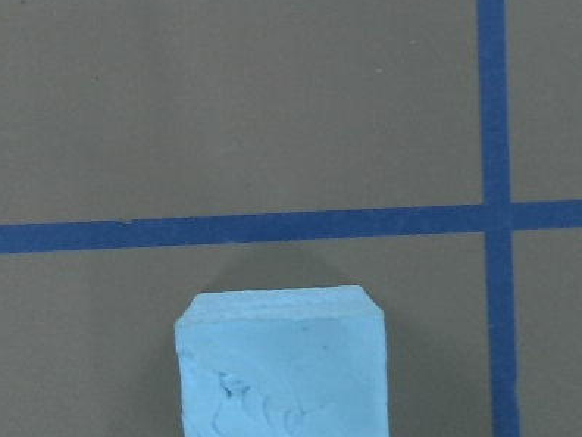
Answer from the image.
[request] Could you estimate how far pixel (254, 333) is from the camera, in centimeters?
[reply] 18.6 cm
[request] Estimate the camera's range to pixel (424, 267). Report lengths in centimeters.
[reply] 24.6 cm
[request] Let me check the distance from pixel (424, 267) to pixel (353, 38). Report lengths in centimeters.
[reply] 8.5 cm
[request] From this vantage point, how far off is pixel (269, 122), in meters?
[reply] 0.241 m
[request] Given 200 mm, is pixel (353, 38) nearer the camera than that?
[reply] no
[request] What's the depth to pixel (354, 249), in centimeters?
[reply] 24.5 cm
